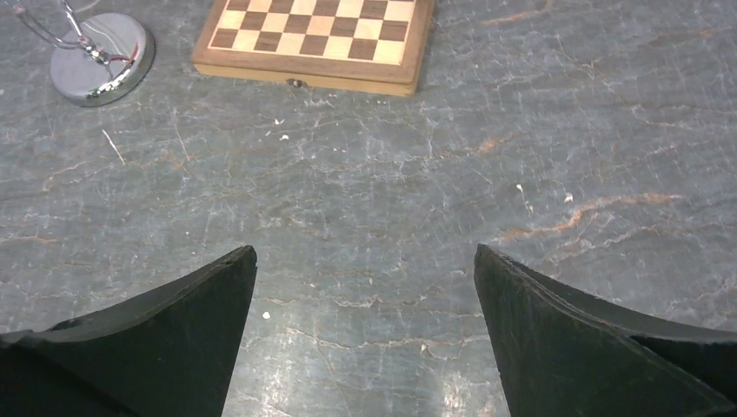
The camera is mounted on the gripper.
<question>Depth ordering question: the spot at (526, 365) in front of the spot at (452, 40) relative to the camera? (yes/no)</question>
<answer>Yes.</answer>
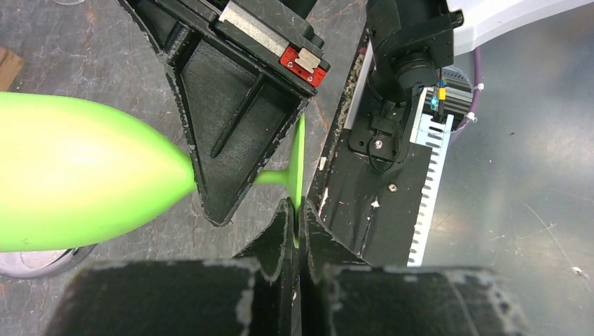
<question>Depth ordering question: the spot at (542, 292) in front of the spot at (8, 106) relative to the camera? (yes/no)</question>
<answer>No.</answer>
